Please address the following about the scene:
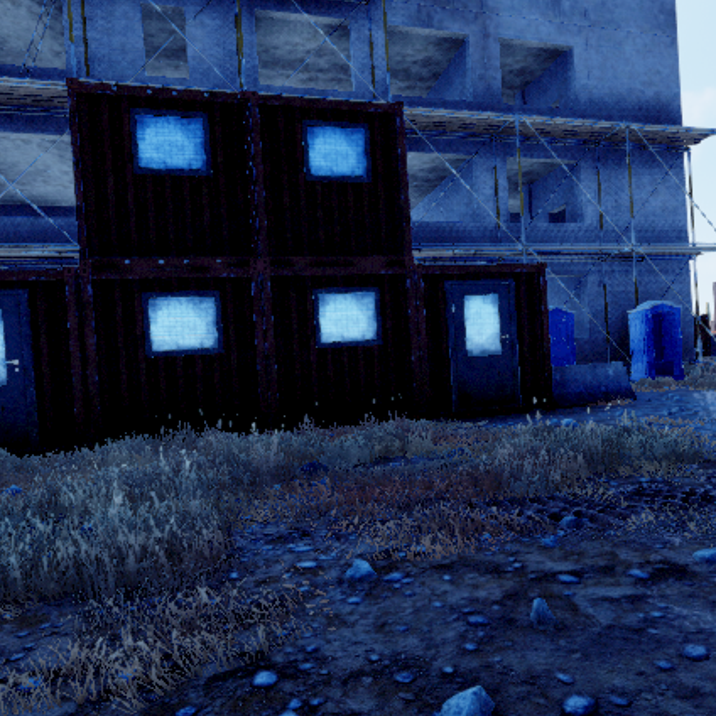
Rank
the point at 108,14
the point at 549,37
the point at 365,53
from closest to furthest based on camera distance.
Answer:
the point at 108,14
the point at 365,53
the point at 549,37

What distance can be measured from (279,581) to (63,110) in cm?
1639

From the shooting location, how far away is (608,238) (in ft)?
62.5

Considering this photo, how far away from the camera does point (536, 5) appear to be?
18.7m

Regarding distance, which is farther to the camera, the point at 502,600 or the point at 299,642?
the point at 502,600

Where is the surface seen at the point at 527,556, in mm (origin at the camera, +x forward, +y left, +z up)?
(2616, -851, -992)

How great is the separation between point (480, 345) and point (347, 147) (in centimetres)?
388

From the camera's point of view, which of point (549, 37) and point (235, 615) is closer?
point (235, 615)

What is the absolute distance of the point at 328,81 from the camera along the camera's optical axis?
2165 centimetres

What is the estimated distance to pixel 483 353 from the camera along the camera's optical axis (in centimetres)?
917

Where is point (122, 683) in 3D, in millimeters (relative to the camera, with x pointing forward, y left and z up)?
(1765, 760, -1060)

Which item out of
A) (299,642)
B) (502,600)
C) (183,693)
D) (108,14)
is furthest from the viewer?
(108,14)

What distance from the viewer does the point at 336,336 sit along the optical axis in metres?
8.59

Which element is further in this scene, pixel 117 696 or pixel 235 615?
pixel 235 615

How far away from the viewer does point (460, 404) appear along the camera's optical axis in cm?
903

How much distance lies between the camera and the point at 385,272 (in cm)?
879

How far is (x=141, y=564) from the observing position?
8.66 feet

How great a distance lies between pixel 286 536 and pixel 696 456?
3.42 metres

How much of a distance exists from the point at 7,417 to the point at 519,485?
23.0ft

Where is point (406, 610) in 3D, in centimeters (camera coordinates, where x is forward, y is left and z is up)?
(215, -20, -102)

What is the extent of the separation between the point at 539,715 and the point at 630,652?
472 mm

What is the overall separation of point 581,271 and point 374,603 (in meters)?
18.8

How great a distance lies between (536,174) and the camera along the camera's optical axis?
70.7 ft
